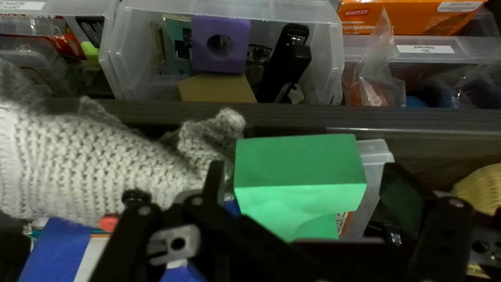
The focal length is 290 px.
The position of the purple block at (223, 64), relative to the gray knitted cloth at (90, 164) in the camera's left/right, up/down and forward/back directions, is 5 centimetres right, 12 centimetres up and 24 centimetres forward.
direction to move the purple block at (223, 64) to reach the green block at (299, 164), left or right: right
Pushing the purple block at (223, 64) to the green block at (299, 164) moves it, in depth from the camera, closer
